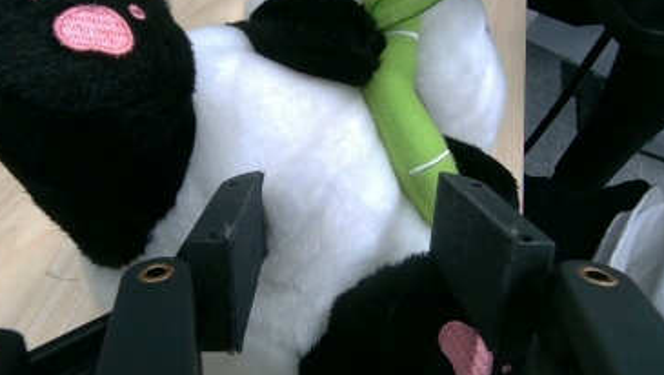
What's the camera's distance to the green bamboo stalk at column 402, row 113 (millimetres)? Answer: 127mm.
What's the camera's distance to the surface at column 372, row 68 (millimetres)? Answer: 127mm.
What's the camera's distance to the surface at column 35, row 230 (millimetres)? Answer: 187mm.
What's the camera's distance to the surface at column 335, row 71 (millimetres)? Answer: 127mm.
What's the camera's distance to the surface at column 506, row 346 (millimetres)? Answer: 70mm.
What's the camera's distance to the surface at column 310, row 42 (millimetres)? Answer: 125mm.
